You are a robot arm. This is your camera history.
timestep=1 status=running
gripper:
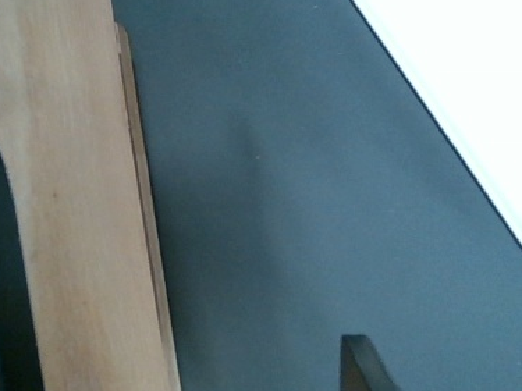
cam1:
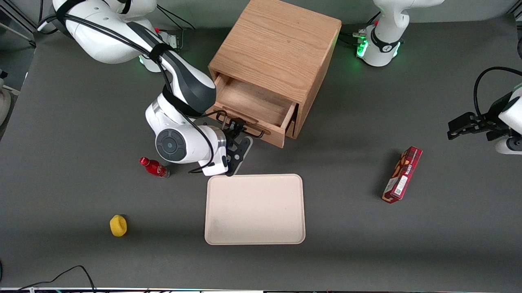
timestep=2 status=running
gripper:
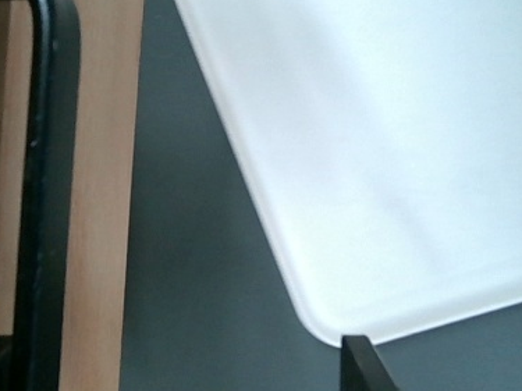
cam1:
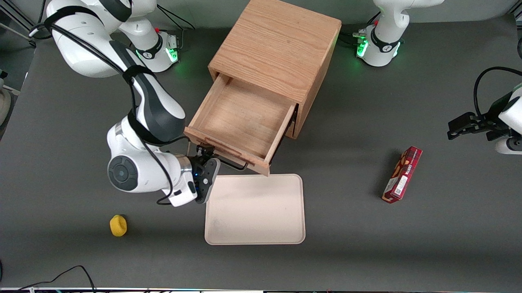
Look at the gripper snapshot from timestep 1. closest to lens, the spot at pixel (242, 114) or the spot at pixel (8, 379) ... The spot at pixel (8, 379)
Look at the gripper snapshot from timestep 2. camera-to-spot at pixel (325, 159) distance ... 0.373 metres
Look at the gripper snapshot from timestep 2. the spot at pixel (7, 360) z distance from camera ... 0.127 metres
